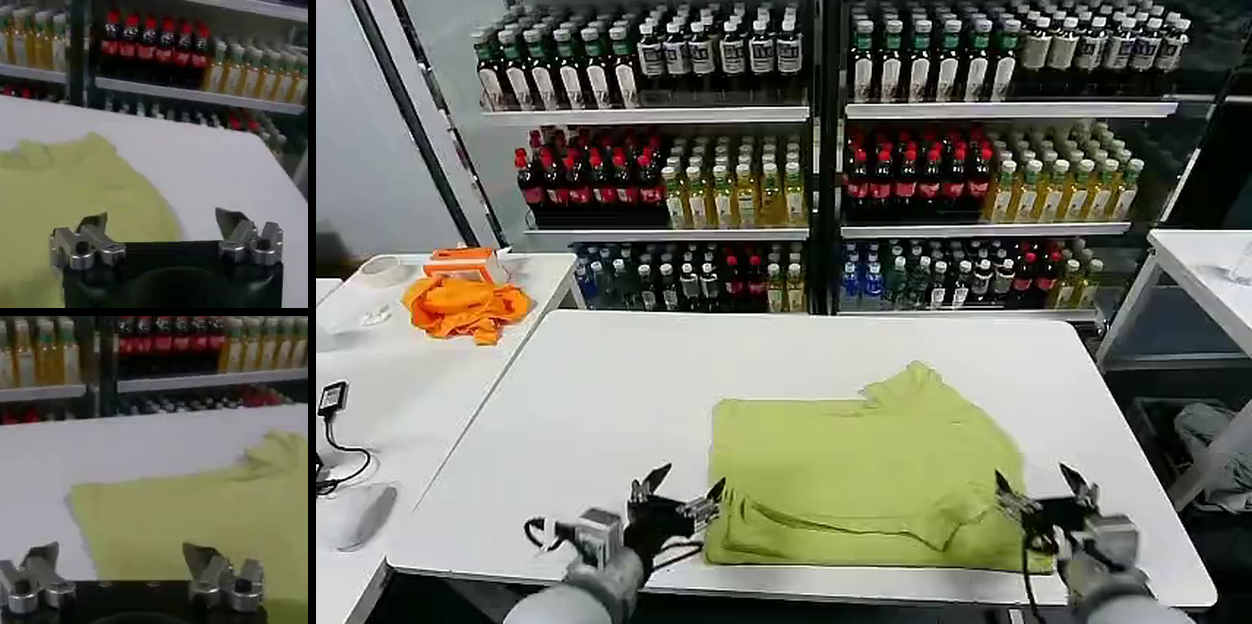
Prompt: What's the z-distance of the T-shirt at column 263, row 522 from the camera (centimeters)? Round it. Format: JSON
Response: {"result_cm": 41}

Prompt: How far off is the spot at pixel column 136, row 448 from whoever took this picture (centimeters)? Round it. Format: JSON
Response: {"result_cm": 56}

Prompt: The spot at pixel column 72, row 390 and the spot at pixel column 199, row 403: how much farther off is the second one (centimeters)? Round it. Format: JSON
Response: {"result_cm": 38}

Prompt: Give me the depth of the spot at pixel column 160, row 483. Use centimeters. Round it. Format: JSON
Response: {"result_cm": 47}

Prompt: From where this photo was taken, how far away is the spot at pixel column 22, row 378 (centimeters)? Round it. Format: JSON
Response: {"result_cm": 104}

Prompt: distance camera the spot at pixel column 282, row 352
Use centimeters. Round it. Format: JSON
Response: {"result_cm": 139}

Prompt: Tell me the distance between the camera and the spot at pixel column 249, row 460. Use centimeters. Round it. Format: JSON
Response: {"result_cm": 56}

Prompt: what is distance between the spot at pixel column 22, row 378 and the T-shirt at column 263, row 522
Use centimeters. Round it. Format: JSON
Response: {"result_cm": 91}

